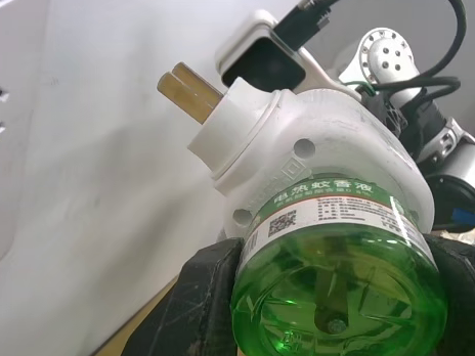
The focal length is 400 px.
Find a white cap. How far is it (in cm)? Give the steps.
Pixel: (220, 139)
Edge pixels: (204, 162), (257, 89)
Size in pixels = √((257 - 204)² + (162 - 89)²) = 90 px
Physical size ≈ 2.5 cm
Depth = focal length × physical size / size in pixels = 400 × 2.5 / 90 = 11.1 cm
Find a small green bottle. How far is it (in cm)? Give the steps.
Pixel: (339, 303)
Edge pixels: (234, 285), (440, 285)
Size in pixels = 440 - 234 = 206 px
Physical size ≈ 4.0 cm
Depth = focal length × physical size / size in pixels = 400 × 4.0 / 206 = 7.8 cm
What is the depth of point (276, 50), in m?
0.204
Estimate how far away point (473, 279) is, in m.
0.072
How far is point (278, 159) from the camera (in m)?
0.107
